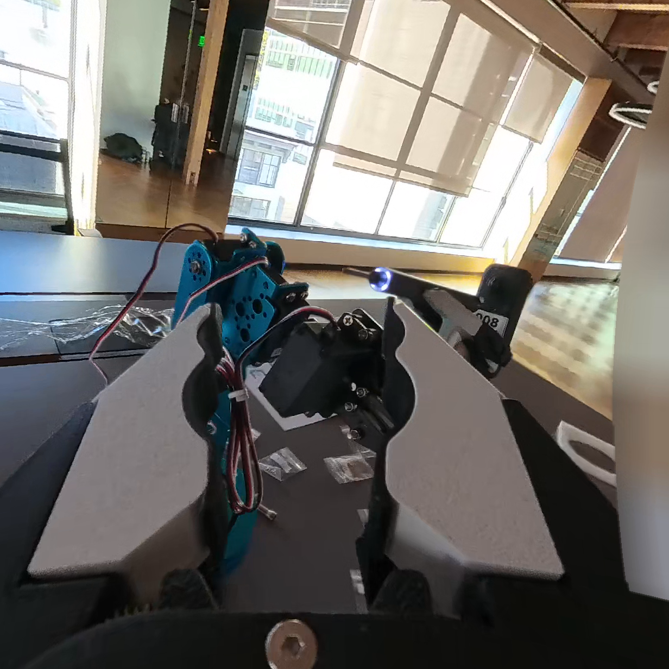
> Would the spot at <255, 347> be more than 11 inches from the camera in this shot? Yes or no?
no
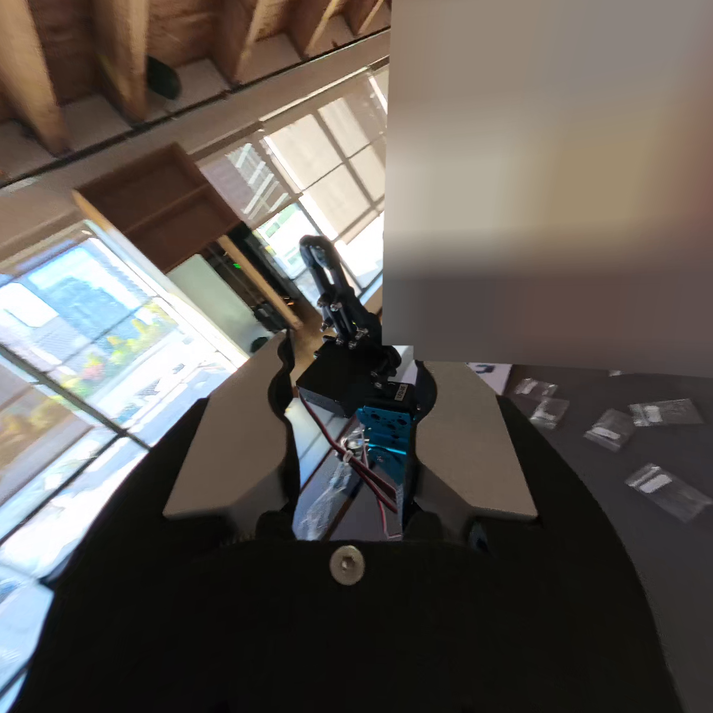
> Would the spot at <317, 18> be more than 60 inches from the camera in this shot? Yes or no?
yes
